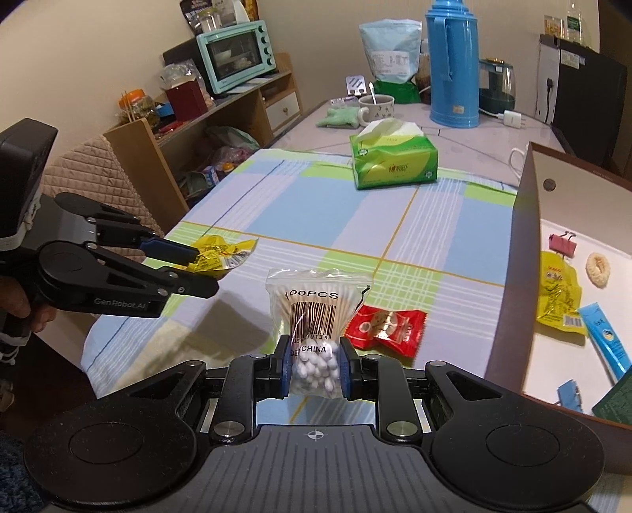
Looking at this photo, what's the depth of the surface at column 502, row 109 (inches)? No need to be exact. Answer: 23in
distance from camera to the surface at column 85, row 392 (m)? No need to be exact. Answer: 0.99m
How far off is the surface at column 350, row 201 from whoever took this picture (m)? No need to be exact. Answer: 0.44m
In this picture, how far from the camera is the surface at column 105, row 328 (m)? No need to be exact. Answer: 0.36m
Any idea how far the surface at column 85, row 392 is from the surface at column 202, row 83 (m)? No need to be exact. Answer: 1.45m
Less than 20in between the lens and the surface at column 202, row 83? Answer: No
